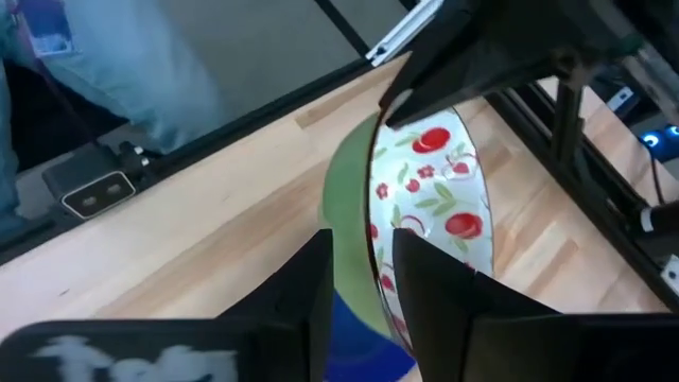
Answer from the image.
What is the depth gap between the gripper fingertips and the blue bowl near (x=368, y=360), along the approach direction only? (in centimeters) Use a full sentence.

The forward distance from the fingertips along the gripper's axis to the blue bowl near (x=368, y=360) is 12.7 cm.

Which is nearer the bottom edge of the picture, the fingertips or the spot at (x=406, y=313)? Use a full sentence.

The spot at (x=406, y=313) is nearer the bottom of the picture than the fingertips.

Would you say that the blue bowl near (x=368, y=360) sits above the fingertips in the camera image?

No.

